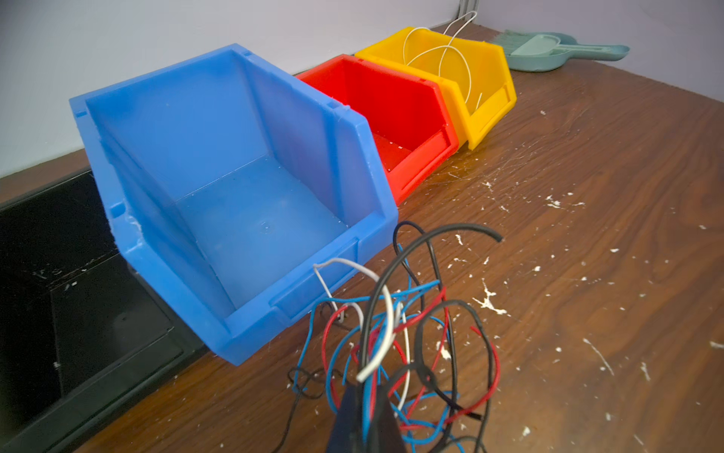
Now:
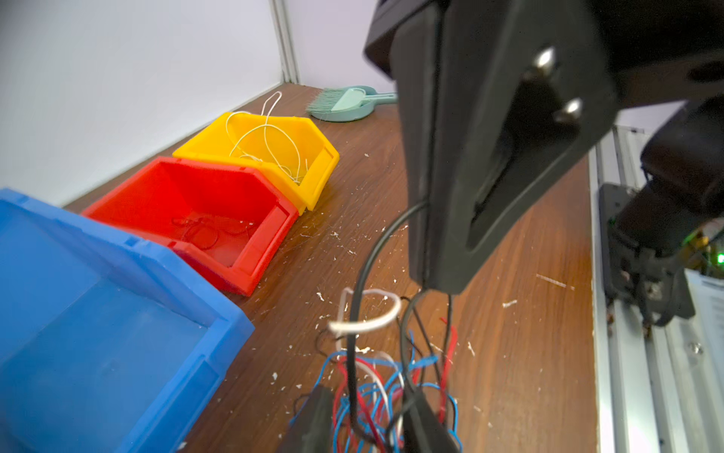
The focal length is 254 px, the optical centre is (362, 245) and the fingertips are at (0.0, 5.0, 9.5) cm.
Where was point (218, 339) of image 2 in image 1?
[372, 230]
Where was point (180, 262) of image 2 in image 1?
[370, 136]
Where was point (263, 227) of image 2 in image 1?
[421, 149]
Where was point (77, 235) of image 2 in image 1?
[280, 94]
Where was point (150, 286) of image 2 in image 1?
[317, 166]
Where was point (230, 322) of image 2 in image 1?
[386, 219]
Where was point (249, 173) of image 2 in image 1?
[428, 86]
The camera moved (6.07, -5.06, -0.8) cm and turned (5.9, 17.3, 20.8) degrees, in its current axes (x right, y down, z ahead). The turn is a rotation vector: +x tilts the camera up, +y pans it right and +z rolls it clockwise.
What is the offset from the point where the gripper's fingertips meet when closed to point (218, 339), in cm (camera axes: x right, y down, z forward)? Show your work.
Same point in image 1: (372, 230)
Lens distortion: small
Without the rotation = (372, 230) rotated by (-5.9, -17.3, -20.8) degrees = (294, 267)
Disparity in x = 294 - 218 = 76 px
Pixels from centre = 294 - 362 = -68 px
Depth = (focal length · move right - pixels from centre · move ahead) / disparity = (254 · 6.07 - (-68) · (-0.8)) / 76 = (1541.78 - 54.4) / 76 = 1487.38 / 76 = 19.6 cm
Right of the camera ≈ -11.2 cm
Down from the camera ≈ 6.7 cm
Offset = (right, down, depth) - fingertips = (-11.2, 6.7, 19.6) - (0.0, 5.0, 9.5) = (-11.2, 1.7, 10.1) cm
Between the fingers? no
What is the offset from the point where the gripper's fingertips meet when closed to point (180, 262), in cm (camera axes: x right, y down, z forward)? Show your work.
Same point in image 1: (370, 136)
Lens distortion: small, but non-square pixels can throw off triangulation
Depth ≈ 18.0 cm
Right of the camera ≈ -13.0 cm
Down from the camera ≈ 1.0 cm
Offset = (right, down, depth) - fingertips = (-13.0, 1.0, 18.0) - (0.0, 5.0, 9.5) = (-13.0, -4.0, 8.5) cm
Between the fingers? no
